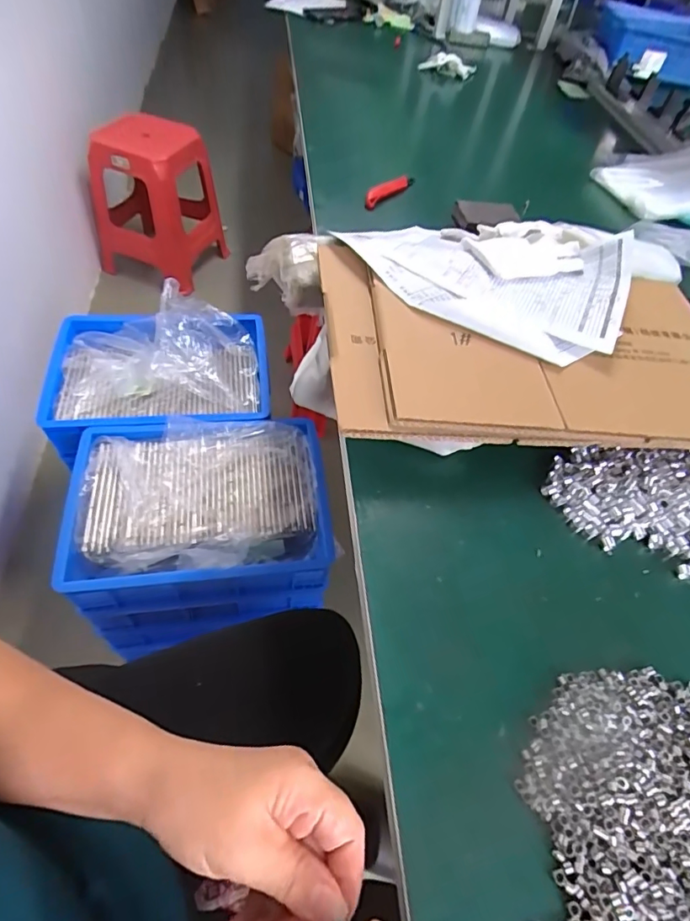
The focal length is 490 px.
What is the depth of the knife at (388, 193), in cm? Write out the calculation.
Edge pixels: (364, 206), (413, 178)
Actual size across the view ≈ 9.0 cm
Size in the image = √((413 - 364)² + (206 - 178)²) = 56 px
Depth = focal length · actual size / size in the image = 490 · 9.0 / 56 = 78.8 cm
